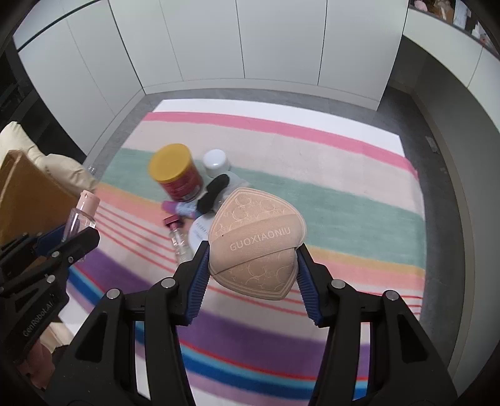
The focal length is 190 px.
The vertical direction in the picture that takes the white jar to the beige powder puff is down.
versus the beige powder puff, the white jar in camera depth: farther
